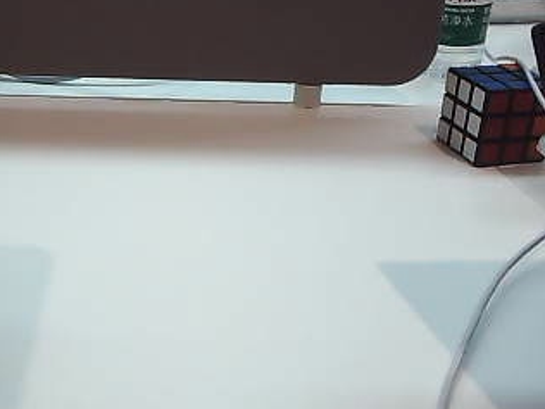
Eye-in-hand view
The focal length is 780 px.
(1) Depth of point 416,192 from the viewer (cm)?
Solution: 56.0 cm
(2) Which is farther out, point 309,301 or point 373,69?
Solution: Point 373,69
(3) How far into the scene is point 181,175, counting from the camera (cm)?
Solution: 55.9 cm
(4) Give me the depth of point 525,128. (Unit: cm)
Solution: 60.3 cm
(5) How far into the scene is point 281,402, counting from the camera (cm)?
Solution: 35.4 cm
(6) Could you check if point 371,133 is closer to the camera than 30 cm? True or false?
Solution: False
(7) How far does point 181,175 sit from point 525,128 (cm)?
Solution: 25.3 cm
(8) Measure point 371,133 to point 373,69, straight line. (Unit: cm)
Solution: 6.4 cm
